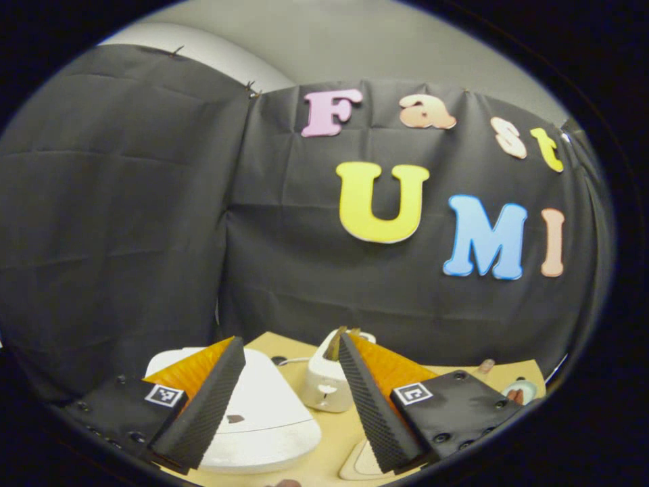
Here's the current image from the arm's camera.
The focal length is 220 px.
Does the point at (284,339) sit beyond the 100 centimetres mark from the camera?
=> No
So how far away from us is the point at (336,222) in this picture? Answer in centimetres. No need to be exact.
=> Maybe 71 centimetres.
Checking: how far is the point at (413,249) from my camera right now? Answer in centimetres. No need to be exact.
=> Depth: 65 centimetres.
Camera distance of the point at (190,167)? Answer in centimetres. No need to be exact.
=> 62 centimetres, roughly.
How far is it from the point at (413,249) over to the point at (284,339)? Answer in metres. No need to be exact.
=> Roughly 0.61 metres in a straight line.
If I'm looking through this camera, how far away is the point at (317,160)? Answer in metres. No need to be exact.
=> About 0.74 metres.
